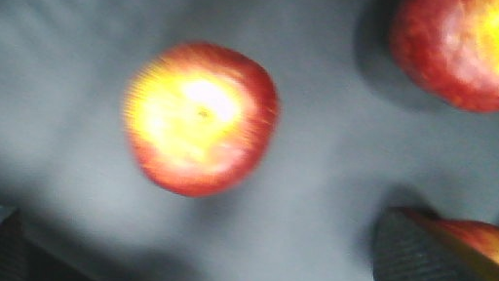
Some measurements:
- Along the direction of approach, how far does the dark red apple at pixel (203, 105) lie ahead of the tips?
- 10 centimeters
